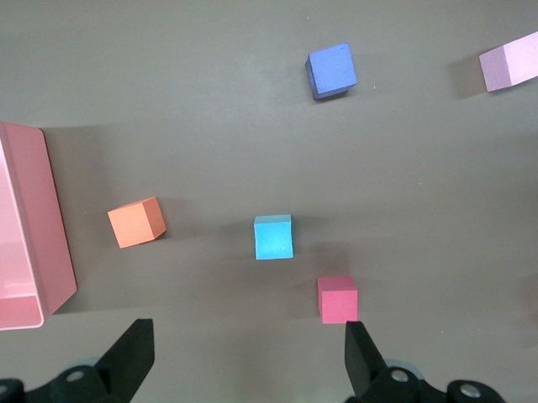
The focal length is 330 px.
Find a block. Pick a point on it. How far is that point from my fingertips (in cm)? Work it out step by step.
Where the fingertips would meet: at (251, 328), depth ≈ 16.4 cm
Block: at (329, 66), depth ≈ 46.4 cm
Ahead = object depth − fingertip depth = 46.4 − 16.4 = 30.0 cm
Right of the fingertips ≈ 9.4 cm
Down from the fingertips ≈ -26.1 cm
Distance = √(ahead² + right² + down²) = √(30.0² + 9.4² + (-26.1)²) = 40.9 cm
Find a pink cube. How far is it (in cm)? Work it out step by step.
Pixel: (337, 291)
Edge pixels: (337, 277), (337, 322)
Size in pixels = 322 − 277 = 45 px
Physical size ≈ 7.5 cm
Depth = focal length × physical size ÷ size in pixels = 330 × 7.5 ÷ 45 = 55.0 cm
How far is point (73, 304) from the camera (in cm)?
60.8
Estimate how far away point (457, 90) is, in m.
0.53
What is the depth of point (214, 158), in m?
0.55
